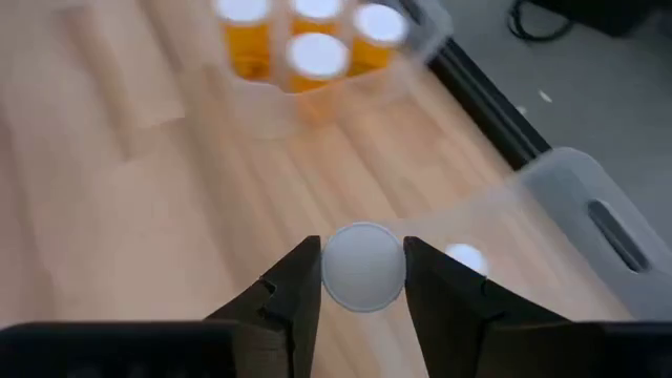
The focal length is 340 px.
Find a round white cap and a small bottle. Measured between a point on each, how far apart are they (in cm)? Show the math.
Round white cap: pixel (381, 25), depth ≈ 29.2 cm
Small bottle: pixel (250, 61), depth ≈ 31.4 cm
Offset across the image ≈ 12.0 cm
Depth offset = 31.4 − 29.2 = 2.2 cm
Straight-line distance = √(offset across the image² + depth offset²) = √(12.0² + 2.2²) = 12.2 cm
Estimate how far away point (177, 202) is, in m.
0.274
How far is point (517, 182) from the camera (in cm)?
32.5
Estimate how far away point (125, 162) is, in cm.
28.3
